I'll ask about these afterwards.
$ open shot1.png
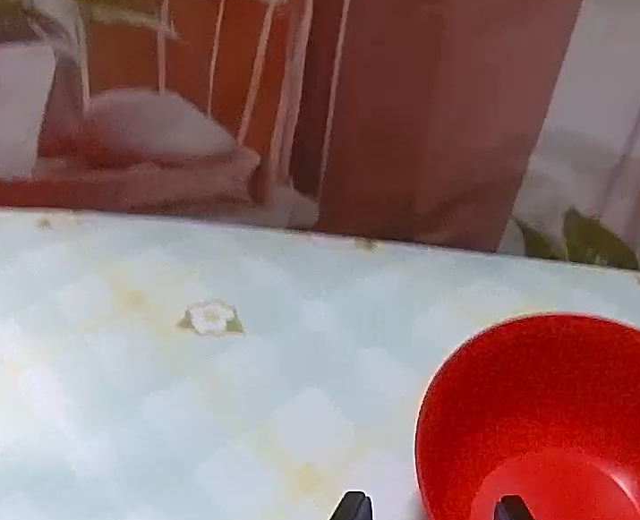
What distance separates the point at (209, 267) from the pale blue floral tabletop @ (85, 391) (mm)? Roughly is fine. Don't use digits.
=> Eighty-one millimetres
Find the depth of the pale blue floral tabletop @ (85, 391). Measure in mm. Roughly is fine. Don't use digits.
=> Two hundred thirty-five millimetres
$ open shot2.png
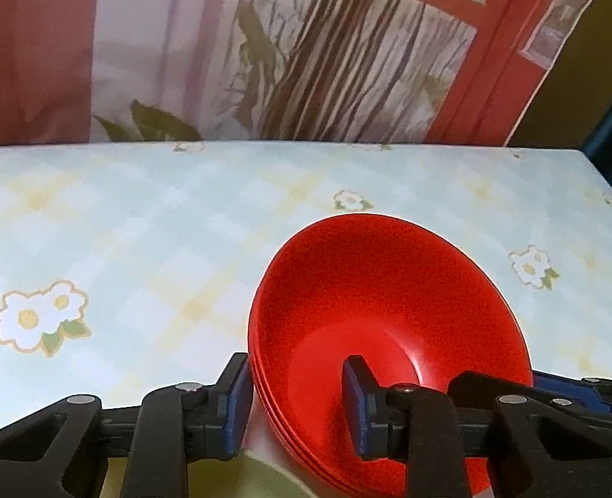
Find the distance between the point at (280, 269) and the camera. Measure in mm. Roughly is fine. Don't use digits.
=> One hundred eighty-one millimetres
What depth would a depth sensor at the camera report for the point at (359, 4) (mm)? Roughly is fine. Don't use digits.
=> Three hundred seventeen millimetres
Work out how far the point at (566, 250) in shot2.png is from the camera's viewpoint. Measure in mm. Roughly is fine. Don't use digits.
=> Three hundred fifty-two millimetres
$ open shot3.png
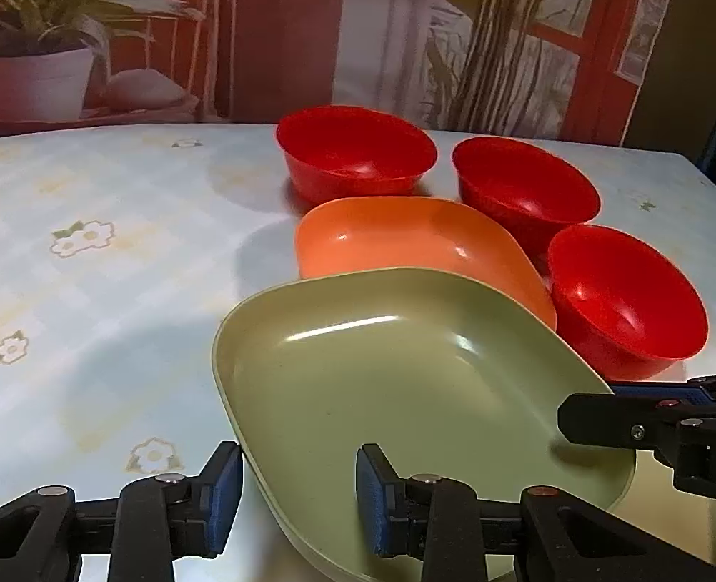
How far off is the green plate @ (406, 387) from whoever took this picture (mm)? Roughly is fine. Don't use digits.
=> Two hundred four millimetres
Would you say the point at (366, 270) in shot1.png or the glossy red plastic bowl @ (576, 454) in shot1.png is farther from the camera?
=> The point at (366, 270) in shot1.png
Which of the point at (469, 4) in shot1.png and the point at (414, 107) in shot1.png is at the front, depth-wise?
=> The point at (469, 4) in shot1.png
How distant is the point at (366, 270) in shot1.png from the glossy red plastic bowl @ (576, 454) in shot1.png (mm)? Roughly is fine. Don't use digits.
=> One hundred twenty-nine millimetres
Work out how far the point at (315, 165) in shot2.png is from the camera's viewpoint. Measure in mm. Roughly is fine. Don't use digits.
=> Three hundred thirty-one millimetres
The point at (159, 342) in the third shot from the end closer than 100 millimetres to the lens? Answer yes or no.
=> No
